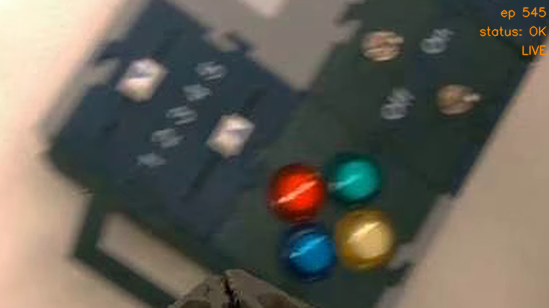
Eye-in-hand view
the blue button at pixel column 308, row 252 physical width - 1.0 inches
